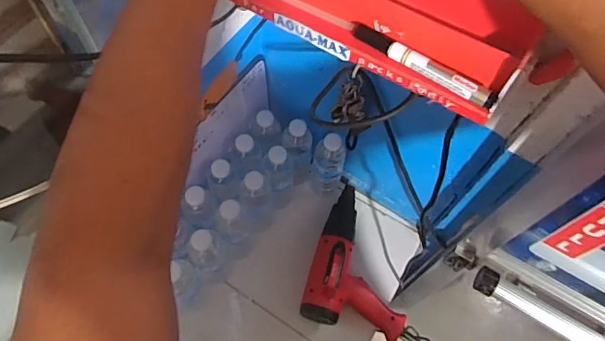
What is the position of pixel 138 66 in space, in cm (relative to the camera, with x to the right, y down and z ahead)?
(-10.7, -6.9, 28.1)

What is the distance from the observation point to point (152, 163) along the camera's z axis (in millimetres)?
285

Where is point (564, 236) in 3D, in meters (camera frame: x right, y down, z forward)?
(0.361, 0.089, 0.605)

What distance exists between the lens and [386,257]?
90.2cm

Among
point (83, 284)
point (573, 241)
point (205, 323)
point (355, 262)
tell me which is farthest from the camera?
point (355, 262)

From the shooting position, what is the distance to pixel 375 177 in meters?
0.884

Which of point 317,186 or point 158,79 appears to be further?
point 317,186

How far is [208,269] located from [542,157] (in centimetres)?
54.0

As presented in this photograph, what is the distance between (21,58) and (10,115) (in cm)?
9.9

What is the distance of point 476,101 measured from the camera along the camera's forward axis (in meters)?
0.368

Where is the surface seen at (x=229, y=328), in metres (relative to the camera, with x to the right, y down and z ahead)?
(-0.126, 0.267, 0.776)

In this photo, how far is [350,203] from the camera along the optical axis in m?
0.911

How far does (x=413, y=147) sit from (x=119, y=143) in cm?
51.7

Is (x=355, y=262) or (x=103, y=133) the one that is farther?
(x=355, y=262)

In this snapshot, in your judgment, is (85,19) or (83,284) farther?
(85,19)

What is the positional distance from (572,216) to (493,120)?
0.162 m

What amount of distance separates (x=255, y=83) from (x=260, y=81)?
18 mm

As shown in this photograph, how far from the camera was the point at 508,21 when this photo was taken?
34.6cm

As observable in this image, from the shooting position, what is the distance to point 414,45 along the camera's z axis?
1.276 ft

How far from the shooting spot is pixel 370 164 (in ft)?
2.815

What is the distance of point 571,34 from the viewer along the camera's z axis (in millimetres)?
253

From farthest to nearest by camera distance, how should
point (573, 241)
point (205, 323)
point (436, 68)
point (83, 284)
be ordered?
point (205, 323) > point (573, 241) > point (436, 68) > point (83, 284)

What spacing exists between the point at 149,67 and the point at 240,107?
0.484 metres
